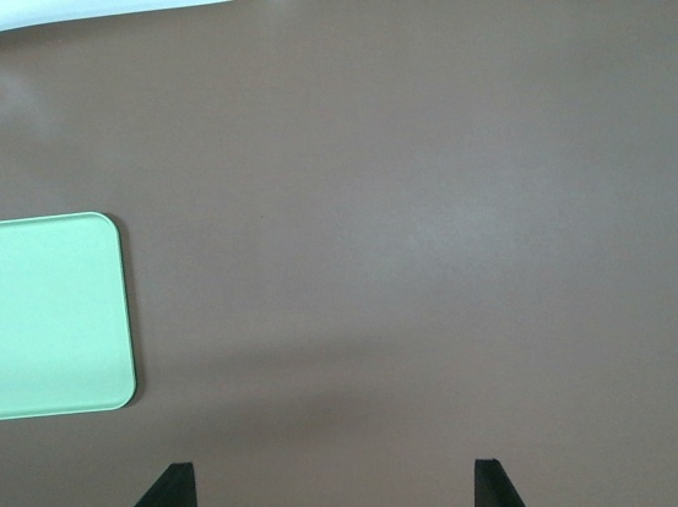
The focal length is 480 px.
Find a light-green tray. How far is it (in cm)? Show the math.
Location: (52, 348)
Edge pixels: (37, 218), (55, 414)
Size in the image = √((55 − 37)² + (414 − 218)²) = 197 px
True size ≈ 26.7 cm
Distance from the camera = focal length × true size / size in the image = 480 × 26.7 / 197 = 65.1 cm
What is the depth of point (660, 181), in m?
0.612
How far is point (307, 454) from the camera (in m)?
0.637
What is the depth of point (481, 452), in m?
0.631
